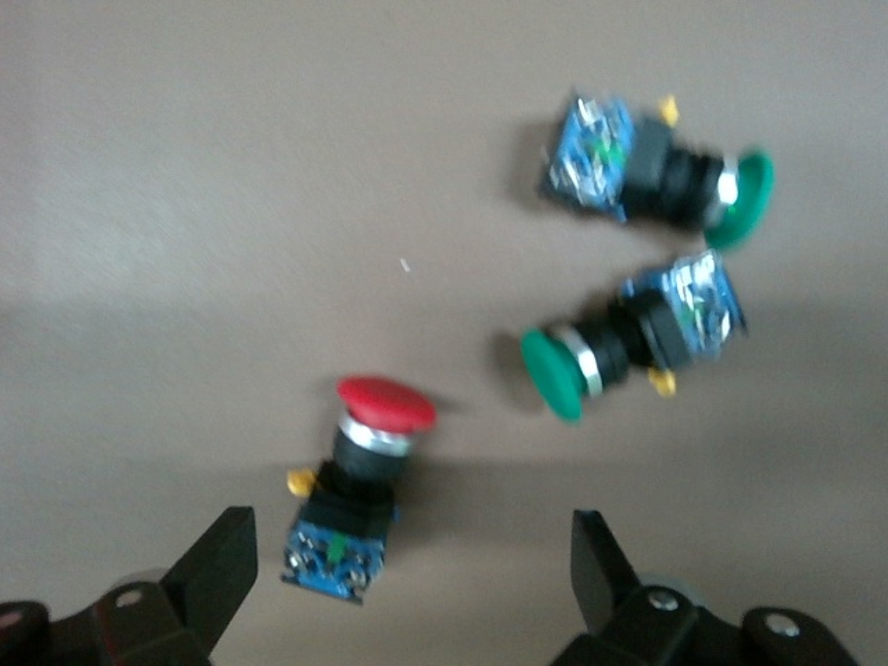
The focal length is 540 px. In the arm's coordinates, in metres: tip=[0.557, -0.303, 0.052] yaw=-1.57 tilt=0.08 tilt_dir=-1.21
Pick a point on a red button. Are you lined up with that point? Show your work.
Red button: at (364, 473)
Where the gripper would land: (412, 481)
Offset right in the image ≈ -0.017 m
Offset up in the image ≈ 0.013 m
Image right, in the arm's axes = (cos(yaw), sin(yaw)) = (cos(-1.57), sin(-1.57)) = (0.001, -1.000)
Image up, in the arm's axes = (-sin(yaw), cos(yaw)) = (1.000, 0.001)
Move = offset right * image right + offset up * image up = -0.017 * (0.001, -1.000) + 0.013 * (1.000, 0.001) = (0.013, 0.017) m
New position = tip + move = (0.557, -0.303) + (0.013, 0.017) = (0.570, -0.286) m
Distance to move = sqrt(0.013^2 + 0.017^2) = 0.021 m
Lined up (within 0.02 m)? 0.021 >= 0.02, so no
